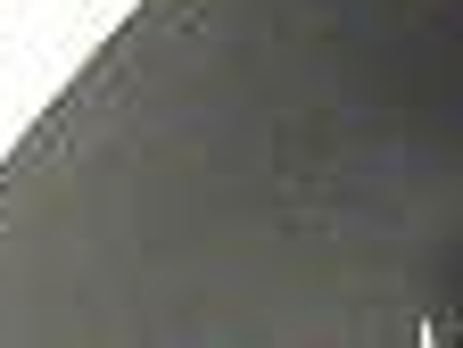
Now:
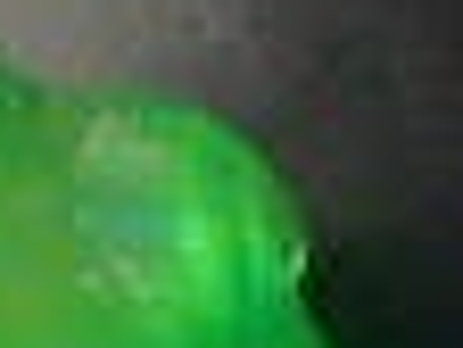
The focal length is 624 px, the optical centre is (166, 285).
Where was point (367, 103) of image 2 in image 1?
out of view
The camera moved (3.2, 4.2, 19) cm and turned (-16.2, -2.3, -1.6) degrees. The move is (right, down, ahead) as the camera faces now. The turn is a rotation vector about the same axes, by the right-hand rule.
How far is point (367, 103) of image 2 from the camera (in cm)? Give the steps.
Same point in image 1: out of view, so can't triangulate
Depth by eye: about 9.5 cm
